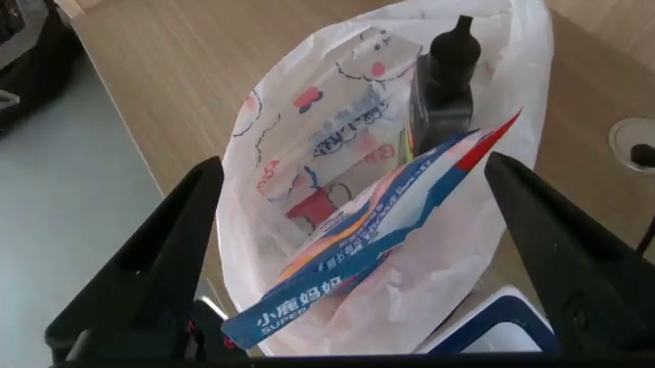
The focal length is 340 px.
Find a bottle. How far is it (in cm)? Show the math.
Pixel: (444, 83)
Opposite edges: (413, 82), (469, 90)
Size in pixels = sqrt((469 - 413)^2 + (90 - 82)^2) = 57 px
Actual size ≈ 3.9 cm
Distance from the camera = focal length * actual size / size in pixels = 340 * 3.9 / 57 = 23.3 cm
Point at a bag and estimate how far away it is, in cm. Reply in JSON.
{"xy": [287, 133], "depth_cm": 31.6}
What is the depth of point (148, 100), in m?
0.394
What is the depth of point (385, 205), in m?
0.142
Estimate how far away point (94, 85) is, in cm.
135.2
